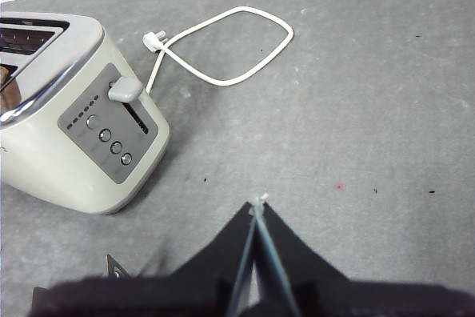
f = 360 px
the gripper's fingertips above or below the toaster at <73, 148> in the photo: below
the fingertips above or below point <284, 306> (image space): above
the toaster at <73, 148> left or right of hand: left
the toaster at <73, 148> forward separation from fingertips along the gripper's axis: 20.0 cm
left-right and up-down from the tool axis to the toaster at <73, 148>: left: 17.8 cm, down: 5.9 cm
